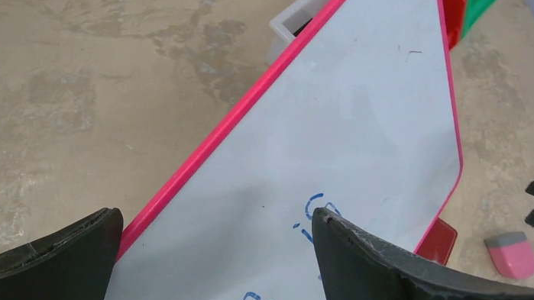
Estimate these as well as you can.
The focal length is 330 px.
The small pink block is approximately 4.7 cm in width.
In camera coordinates, the small pink block has a depth of 40.1 cm.
In camera coordinates, the white bin has a depth of 37.1 cm.
